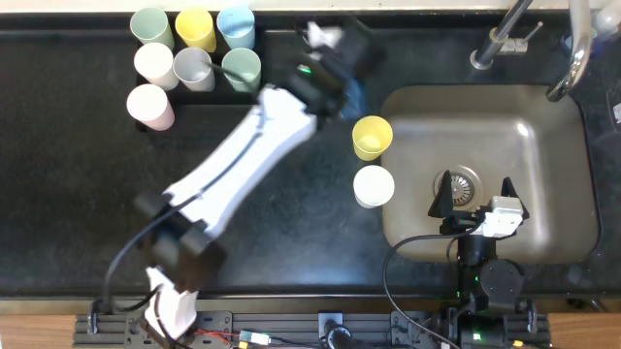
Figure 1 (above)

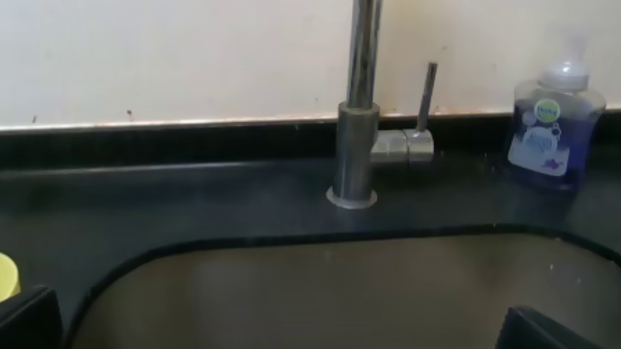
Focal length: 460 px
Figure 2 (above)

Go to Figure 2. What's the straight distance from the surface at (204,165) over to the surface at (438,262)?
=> 257 millimeters
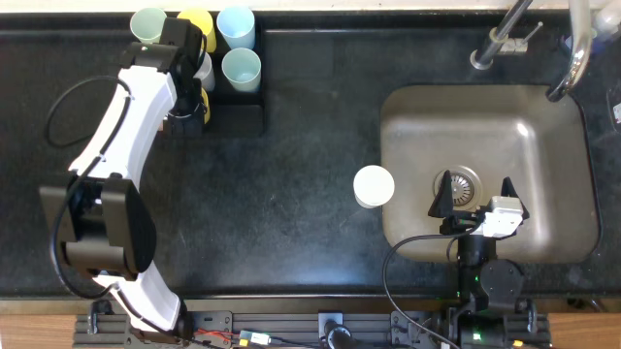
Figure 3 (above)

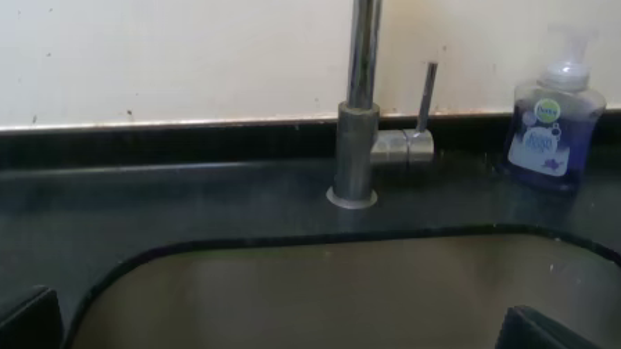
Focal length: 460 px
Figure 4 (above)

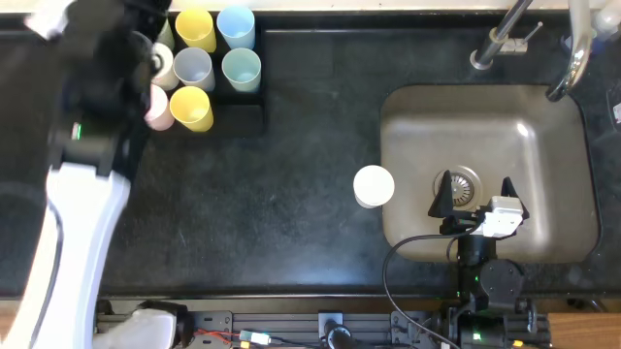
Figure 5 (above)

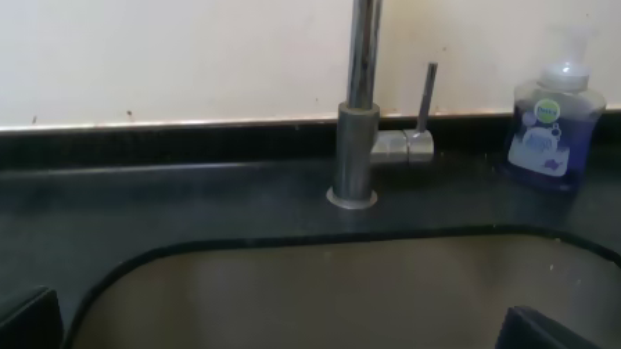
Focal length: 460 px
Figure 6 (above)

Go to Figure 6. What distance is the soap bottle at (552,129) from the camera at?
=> 466 millimeters
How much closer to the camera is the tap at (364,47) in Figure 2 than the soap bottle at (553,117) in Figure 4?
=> 89 millimeters
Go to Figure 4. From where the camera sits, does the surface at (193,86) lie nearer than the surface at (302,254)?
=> no
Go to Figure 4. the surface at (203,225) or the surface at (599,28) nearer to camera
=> the surface at (203,225)
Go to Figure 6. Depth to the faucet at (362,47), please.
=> 373 millimeters
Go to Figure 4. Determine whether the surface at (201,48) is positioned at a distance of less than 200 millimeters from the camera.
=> no
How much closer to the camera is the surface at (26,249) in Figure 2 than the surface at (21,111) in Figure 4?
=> 90 millimeters
